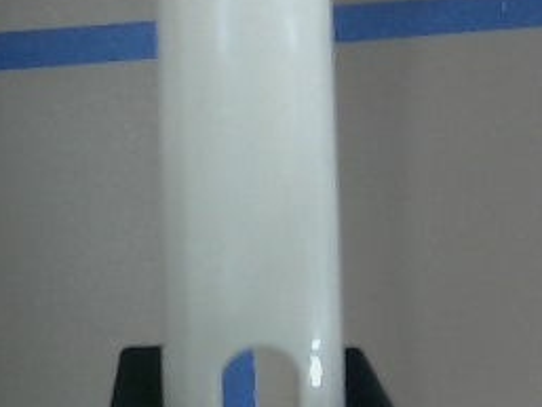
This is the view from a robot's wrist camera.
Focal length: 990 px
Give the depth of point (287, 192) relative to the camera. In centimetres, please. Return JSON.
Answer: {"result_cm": 14.0}
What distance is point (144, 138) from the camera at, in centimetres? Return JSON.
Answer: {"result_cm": 25.8}
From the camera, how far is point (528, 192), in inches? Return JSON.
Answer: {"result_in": 11.2}
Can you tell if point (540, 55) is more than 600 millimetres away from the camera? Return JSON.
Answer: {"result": false}
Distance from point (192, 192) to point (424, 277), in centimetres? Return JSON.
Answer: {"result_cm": 16.2}
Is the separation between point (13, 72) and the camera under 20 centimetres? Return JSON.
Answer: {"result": false}
